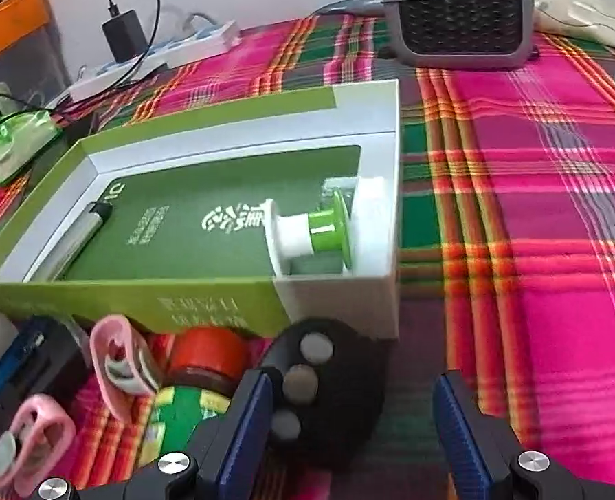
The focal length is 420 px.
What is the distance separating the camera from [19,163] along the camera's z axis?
0.36 m

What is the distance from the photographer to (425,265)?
16.9 cm

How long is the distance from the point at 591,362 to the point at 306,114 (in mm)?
200

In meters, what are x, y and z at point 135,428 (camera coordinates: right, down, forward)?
(-0.069, 0.068, 0.146)

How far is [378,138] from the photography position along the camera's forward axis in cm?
24.1

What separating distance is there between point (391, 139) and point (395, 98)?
0.03 meters

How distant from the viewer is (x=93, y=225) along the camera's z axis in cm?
24.2

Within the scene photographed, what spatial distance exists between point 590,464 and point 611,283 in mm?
77

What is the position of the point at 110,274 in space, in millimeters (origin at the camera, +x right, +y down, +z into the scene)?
(-107, 12, 213)

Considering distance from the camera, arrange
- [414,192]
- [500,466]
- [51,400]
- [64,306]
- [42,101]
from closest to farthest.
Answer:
1. [500,466]
2. [51,400]
3. [64,306]
4. [414,192]
5. [42,101]

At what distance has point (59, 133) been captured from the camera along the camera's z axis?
392mm

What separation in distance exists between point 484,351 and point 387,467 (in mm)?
53

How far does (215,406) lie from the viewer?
0.12 meters

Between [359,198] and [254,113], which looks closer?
[359,198]

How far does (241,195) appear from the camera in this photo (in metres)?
0.23

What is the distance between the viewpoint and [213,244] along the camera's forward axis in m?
0.21

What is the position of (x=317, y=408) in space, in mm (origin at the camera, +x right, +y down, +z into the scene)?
(2, 44, 112)

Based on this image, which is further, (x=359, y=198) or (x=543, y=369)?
(x=359, y=198)

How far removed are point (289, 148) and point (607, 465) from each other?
22.9cm

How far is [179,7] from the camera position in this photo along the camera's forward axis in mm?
558

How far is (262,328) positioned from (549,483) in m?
0.11

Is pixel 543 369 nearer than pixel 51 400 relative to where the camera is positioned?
Yes

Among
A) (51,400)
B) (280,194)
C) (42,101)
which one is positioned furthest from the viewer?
(42,101)
